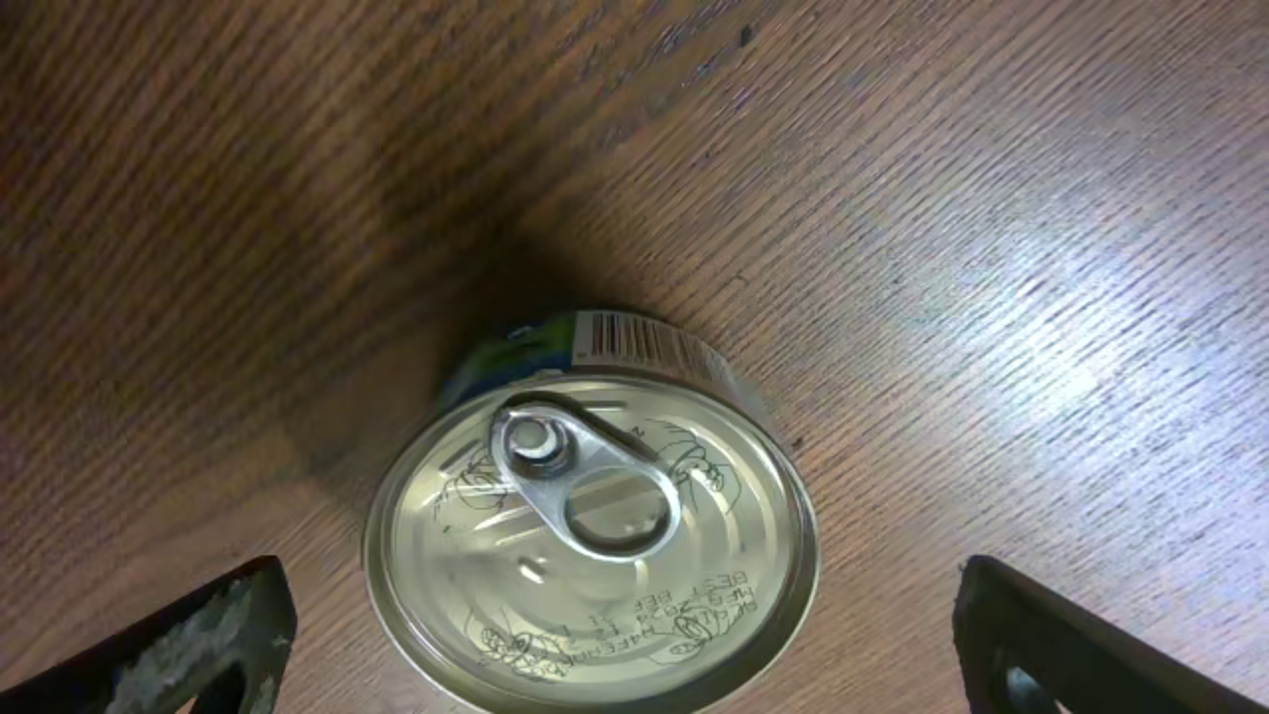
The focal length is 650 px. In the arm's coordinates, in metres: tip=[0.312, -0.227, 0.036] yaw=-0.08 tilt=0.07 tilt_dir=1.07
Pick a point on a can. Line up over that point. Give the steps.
Can: pixel (591, 554)
Spot straight below the gripper: (625, 532)
Error right in the picture ≈ -0.006 m
Error up in the picture ≈ -0.003 m
Picture right, in the arm's axes = (cos(yaw), sin(yaw)) = (cos(-0.08), sin(-0.08)) = (0.997, -0.080)
Picture up, in the arm's axes = (-sin(yaw), cos(yaw)) = (0.080, 0.997)
Move = error right × picture right + error up × picture up = -0.006 × (0.997, -0.080) + (-0.003) × (0.080, 0.997) = (-0.006, -0.003) m
Goal = tip + move = (0.312, -0.227) + (-0.006, -0.003) = (0.306, -0.230) m
Length of the move = √((-0.006)² + (-0.003)²) = 0.007 m
Lined up already (within 0.02 m)? 0.007 < 0.02, so yes
